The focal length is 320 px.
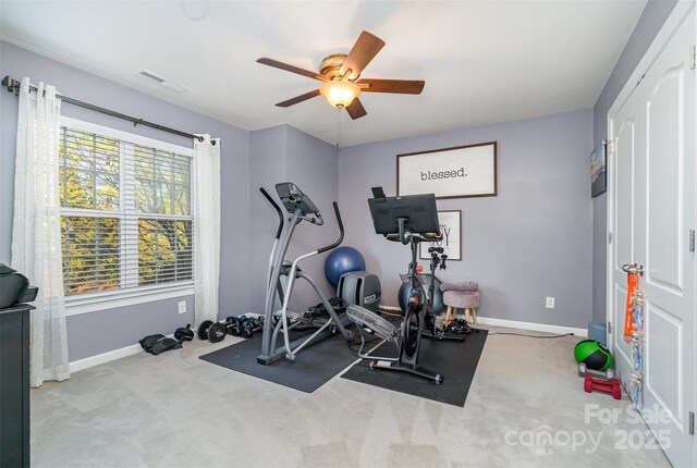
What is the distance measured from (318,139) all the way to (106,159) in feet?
8.90

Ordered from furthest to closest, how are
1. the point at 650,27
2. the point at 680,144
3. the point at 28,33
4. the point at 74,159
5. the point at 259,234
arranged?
the point at 259,234 > the point at 74,159 > the point at 28,33 > the point at 650,27 > the point at 680,144

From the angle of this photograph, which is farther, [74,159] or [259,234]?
[259,234]

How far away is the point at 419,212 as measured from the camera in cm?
262

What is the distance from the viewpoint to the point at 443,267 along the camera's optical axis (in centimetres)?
384

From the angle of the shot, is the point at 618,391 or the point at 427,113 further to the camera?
the point at 427,113

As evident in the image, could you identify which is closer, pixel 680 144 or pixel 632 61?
pixel 680 144

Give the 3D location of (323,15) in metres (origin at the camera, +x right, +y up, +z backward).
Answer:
(-0.16, 1.45, -2.12)

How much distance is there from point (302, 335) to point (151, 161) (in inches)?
98.0

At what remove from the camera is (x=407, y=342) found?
2723mm

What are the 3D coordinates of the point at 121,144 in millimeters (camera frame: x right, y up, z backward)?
(-2205, 872, -3086)

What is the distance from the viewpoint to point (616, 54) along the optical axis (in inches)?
101

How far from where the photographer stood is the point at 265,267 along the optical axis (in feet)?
14.1

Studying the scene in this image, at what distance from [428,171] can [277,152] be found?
214 centimetres

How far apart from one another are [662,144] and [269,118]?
366 cm

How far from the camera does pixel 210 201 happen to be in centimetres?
371

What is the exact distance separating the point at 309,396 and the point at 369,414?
47cm

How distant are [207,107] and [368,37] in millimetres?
2531

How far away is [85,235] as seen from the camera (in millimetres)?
2822

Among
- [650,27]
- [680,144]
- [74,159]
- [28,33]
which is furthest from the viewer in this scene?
[74,159]

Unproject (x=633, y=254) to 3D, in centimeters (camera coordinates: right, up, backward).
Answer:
(198, -14, -221)

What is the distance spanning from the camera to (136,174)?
3213mm

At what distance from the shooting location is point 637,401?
2.04 metres
